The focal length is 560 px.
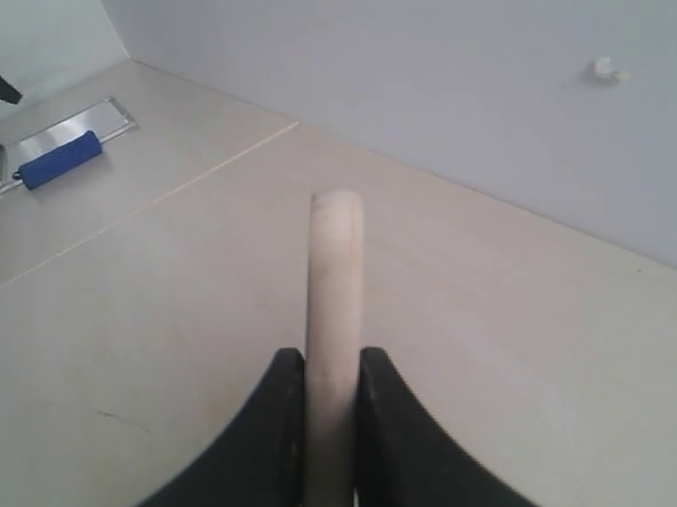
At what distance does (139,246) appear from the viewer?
66.7cm

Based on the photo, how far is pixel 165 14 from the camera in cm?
117.7

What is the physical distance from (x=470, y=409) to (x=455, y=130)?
25.9cm

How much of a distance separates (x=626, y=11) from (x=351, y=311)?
0.944 feet

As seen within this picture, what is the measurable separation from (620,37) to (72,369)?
1.620ft

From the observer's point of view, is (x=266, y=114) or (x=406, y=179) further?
(x=266, y=114)

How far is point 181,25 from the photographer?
1.12 m

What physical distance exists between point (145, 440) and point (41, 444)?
0.322ft

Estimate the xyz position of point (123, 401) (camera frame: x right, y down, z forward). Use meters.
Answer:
(-0.170, 0.117, 0.447)

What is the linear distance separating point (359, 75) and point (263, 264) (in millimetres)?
228

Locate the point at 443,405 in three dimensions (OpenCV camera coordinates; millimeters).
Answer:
(63, 91, 345)

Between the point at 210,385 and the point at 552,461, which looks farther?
the point at 210,385

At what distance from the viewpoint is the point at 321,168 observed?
673 millimetres

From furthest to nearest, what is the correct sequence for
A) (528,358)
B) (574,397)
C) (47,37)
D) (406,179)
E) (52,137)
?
1. (47,37)
2. (52,137)
3. (406,179)
4. (528,358)
5. (574,397)

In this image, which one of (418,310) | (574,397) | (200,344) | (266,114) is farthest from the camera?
(266,114)

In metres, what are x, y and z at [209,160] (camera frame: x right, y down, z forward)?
(-0.193, -0.139, 0.829)

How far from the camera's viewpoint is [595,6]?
31.5 centimetres

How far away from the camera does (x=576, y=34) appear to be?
337 millimetres

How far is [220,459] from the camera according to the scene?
7.7 cm

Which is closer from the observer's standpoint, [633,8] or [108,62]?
[633,8]

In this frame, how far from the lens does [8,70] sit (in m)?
1.77

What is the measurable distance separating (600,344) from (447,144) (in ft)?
0.80

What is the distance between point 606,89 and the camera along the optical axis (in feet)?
1.11
